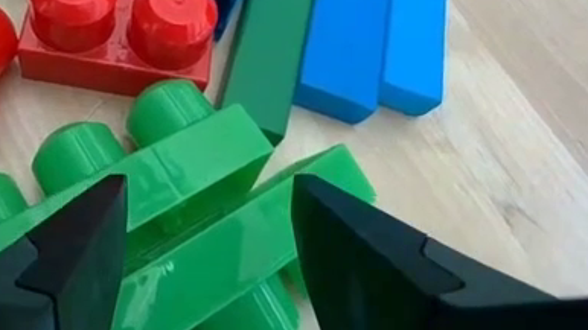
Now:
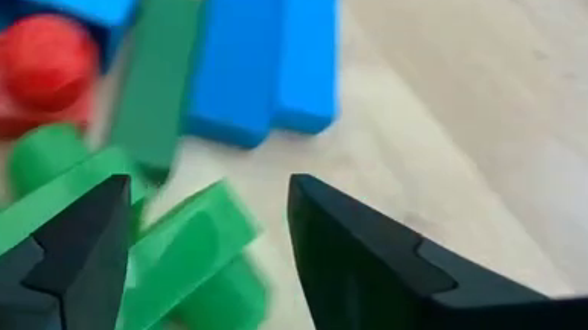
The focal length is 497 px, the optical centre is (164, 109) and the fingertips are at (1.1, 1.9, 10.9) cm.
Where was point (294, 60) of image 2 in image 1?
[403, 40]
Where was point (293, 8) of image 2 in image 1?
out of view
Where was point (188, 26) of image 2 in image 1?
out of view
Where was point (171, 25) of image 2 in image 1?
out of view
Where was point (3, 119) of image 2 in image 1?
[130, 72]
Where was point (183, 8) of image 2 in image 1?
out of view
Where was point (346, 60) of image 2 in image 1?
[450, 46]
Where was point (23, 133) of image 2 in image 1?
[147, 86]
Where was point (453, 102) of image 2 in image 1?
[558, 98]
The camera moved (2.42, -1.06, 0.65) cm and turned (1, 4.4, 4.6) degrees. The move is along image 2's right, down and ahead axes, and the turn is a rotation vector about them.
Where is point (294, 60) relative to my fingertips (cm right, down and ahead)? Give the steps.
Match in image 1: (403, 40)
Lens distortion: small
Corrected for the turn = (403, 40) rotated by (-1, -4.4, -4.6) degrees = (351, 34)
Shift in x = 351 − 294 = 57 px
Pixels from centre = 351 − 164 = 187 px
Depth = (focal length × move right − pixels from centre × move ahead) ÷ shift = (497 × 2.42 − 187 × 0.65) ÷ 57 = (1202.74 − 121.55) ÷ 57 = 1081.19 ÷ 57 = 19.0 cm
Right of the camera = (x − centre x) × depth ÷ focal length = (294 − 164) × 19.0 ÷ 497 = 5.0 cm
Down from the camera = (y − centre y) × depth ÷ focal length = (60 − 109) × 19.0 ÷ 497 = -1.9 cm
Offset = (right, down, depth) − fingertips = (5.0, -1.9, 19.0) − (1.1, 1.9, 10.9) = (3.9, -3.8, 8.1) cm
Between the fingers? no
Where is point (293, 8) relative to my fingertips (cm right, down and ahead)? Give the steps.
Match in image 1: out of view, so can't triangulate
Depth ≈ 20.0 cm
Right of the camera = (x − centre x) × depth ÷ focal length = (293 − 164) × 20.0 ÷ 497 = 5.2 cm
Down from the camera = (y − centre y) × depth ÷ focal length = (8 − 109) × 20.0 ÷ 497 = -4.1 cm
Offset = (right, down, depth) − fingertips = (5.2, -4.1, 20.0) − (1.1, 1.9, 10.9) = (4.1, -6.0, 9.1) cm
Between the fingers? no
